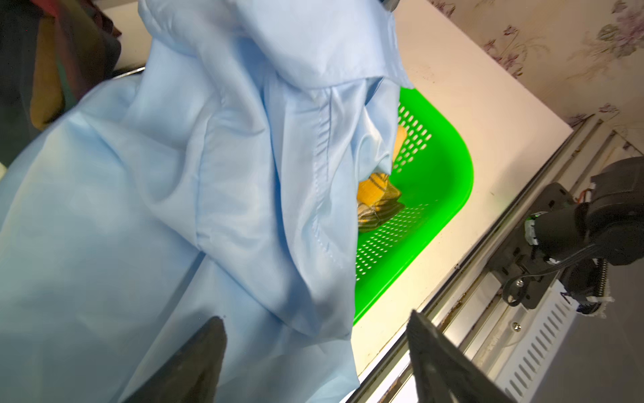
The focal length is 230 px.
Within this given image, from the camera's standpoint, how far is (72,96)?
176 millimetres

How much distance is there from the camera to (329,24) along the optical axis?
0.10 m

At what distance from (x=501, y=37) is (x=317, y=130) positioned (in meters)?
0.63

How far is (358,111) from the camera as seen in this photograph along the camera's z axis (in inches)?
4.62

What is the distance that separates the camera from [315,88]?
0.10 m

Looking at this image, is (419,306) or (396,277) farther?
(419,306)

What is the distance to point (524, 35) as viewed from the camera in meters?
0.47

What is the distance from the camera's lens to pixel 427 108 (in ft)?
0.84

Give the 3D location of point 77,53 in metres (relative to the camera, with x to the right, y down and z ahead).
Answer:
(-0.177, -0.100, 0.165)

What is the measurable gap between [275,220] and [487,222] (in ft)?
1.13

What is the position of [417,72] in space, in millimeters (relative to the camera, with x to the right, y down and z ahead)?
(182, -217, 415)

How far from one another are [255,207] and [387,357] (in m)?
0.24

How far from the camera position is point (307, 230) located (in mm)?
119

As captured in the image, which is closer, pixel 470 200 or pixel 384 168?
pixel 384 168

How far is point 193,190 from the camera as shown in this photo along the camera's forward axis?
11.6 cm

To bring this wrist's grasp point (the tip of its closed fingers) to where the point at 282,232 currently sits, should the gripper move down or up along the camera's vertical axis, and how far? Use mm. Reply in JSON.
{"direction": "up", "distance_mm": 33}

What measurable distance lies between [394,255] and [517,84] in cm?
48.6

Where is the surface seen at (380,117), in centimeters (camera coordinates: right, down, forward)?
(6.2, -7.6, 22.4)

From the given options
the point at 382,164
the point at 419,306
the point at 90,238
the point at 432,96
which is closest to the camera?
the point at 90,238

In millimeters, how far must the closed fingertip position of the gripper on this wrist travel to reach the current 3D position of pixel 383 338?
206

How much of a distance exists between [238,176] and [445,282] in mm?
302

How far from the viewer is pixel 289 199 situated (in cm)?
11.6

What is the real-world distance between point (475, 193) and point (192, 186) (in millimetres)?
383

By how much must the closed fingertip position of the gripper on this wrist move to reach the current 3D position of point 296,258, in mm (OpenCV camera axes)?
(-11, -22, 21)

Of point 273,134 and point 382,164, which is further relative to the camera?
point 382,164

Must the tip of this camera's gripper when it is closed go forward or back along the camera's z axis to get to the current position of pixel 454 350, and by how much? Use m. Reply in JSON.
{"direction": "back", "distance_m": 0.024}

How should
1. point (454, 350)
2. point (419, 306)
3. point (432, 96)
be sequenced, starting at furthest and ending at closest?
point (432, 96) → point (419, 306) → point (454, 350)
